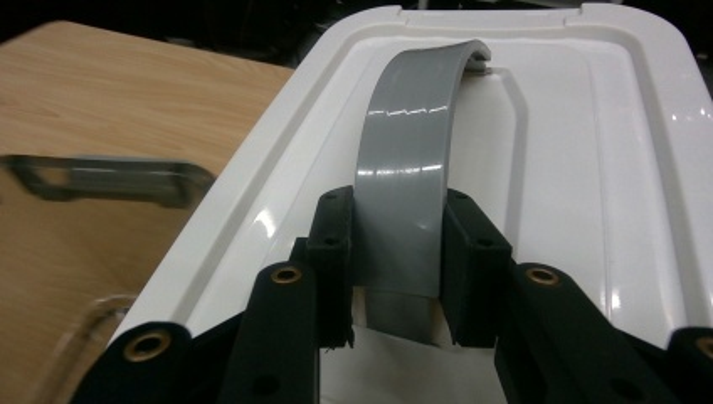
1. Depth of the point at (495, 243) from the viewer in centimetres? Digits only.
7.5
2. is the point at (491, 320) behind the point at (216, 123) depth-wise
No.
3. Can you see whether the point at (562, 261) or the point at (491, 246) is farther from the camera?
point at (562, 261)
